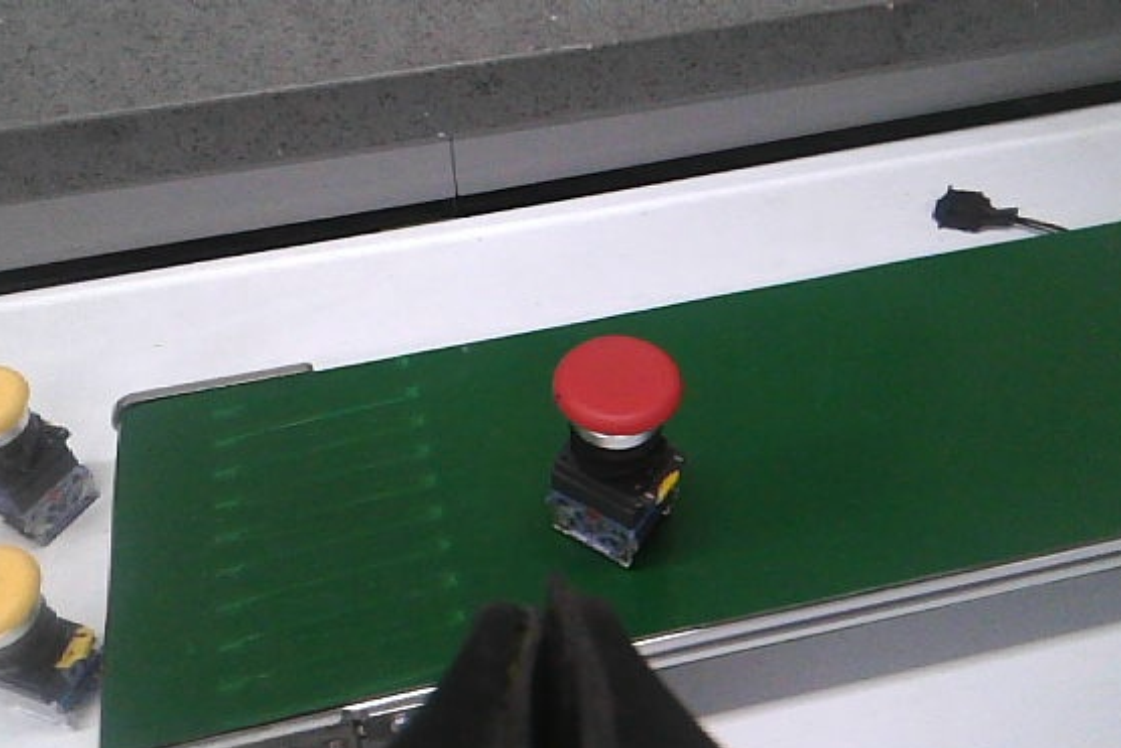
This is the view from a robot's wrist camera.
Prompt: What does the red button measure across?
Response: 3.8 cm

